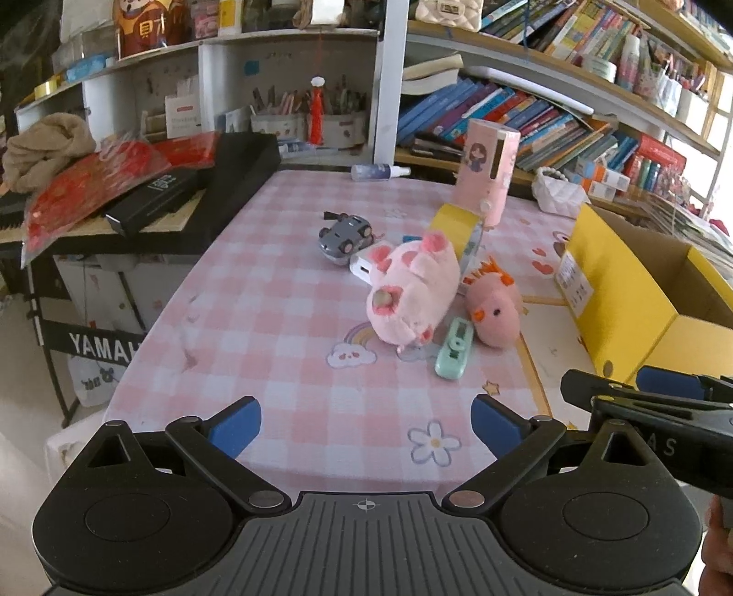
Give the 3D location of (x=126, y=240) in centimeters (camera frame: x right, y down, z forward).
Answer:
(-36.6, -11.5, 41.6)

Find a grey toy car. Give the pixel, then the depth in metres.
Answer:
(344, 236), 0.362 metres

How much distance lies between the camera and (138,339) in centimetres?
76.2

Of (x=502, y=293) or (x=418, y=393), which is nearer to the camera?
(x=418, y=393)

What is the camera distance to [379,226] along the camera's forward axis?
0.473 meters

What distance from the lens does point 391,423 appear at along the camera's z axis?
0.244 metres

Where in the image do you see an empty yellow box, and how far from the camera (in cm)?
[614,293], 27.8 cm

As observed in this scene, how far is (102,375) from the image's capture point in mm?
895

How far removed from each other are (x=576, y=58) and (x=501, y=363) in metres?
0.725

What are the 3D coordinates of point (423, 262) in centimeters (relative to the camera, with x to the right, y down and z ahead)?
(4.5, -4.4, 27.6)

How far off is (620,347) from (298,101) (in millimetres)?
816

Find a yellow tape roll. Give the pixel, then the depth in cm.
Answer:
[453,226], 32.7 cm

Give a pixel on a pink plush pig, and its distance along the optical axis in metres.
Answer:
(412, 293), 0.267 metres

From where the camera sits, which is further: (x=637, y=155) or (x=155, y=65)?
(x=155, y=65)

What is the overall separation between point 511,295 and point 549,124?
1.915 feet

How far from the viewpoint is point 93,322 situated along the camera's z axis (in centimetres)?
99.0

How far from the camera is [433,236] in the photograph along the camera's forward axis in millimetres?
282

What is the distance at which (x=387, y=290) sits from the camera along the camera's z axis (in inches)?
10.83

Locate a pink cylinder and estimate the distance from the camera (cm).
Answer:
(488,169), 44.1 cm

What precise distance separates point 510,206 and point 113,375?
1159mm

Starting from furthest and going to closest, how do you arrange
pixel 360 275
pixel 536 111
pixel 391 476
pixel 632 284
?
pixel 536 111, pixel 360 275, pixel 632 284, pixel 391 476

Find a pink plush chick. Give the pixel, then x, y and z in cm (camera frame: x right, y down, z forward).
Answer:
[495, 307], at (11.4, -0.9, 29.3)

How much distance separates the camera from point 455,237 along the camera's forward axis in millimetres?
325
